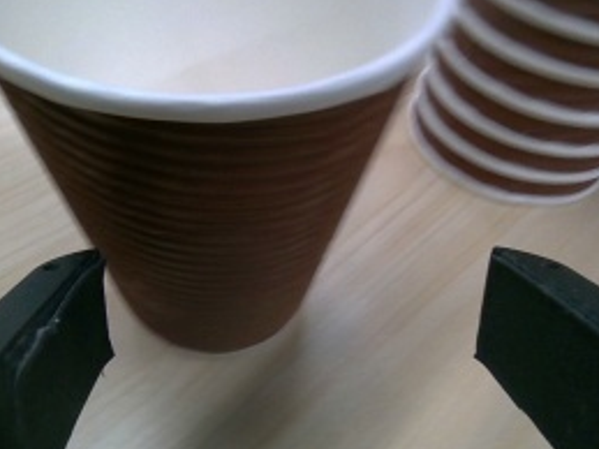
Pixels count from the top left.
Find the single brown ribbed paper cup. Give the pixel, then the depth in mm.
[204, 232], 94 millimetres
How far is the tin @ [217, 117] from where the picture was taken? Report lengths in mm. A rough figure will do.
no tin visible
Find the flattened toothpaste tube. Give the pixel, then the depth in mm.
not in this picture
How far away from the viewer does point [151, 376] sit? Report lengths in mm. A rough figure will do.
roughly 148 millimetres
